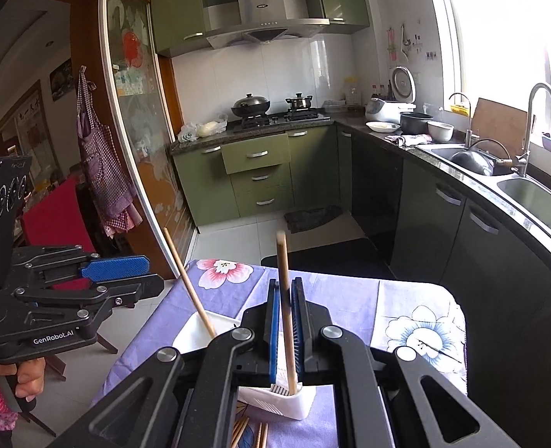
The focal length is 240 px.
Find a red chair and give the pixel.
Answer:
(54, 218)

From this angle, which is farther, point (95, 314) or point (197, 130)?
point (197, 130)

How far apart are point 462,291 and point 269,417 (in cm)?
77.7

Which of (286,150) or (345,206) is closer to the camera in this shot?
(286,150)

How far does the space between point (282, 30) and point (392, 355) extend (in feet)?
6.797

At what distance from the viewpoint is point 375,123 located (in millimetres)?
1220

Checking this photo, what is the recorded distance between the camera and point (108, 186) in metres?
1.058

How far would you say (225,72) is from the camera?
5.925 ft

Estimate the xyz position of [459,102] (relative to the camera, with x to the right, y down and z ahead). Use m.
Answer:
(1.116, -0.755, 0.984)

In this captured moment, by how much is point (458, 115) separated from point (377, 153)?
61.6 cm

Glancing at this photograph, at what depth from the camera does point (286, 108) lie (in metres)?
2.051

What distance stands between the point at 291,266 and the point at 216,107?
5.099 feet

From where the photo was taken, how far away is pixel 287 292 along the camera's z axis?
0.394ft

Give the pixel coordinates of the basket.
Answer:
(279, 404)

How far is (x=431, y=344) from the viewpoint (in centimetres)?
29.2

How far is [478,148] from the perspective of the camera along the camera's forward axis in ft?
2.632

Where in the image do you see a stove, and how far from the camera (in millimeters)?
[279, 119], 1797 millimeters

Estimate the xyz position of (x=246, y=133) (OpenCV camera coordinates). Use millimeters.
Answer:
(-207, -645, 1610)

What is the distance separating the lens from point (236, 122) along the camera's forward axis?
1986mm

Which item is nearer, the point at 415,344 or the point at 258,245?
the point at 415,344
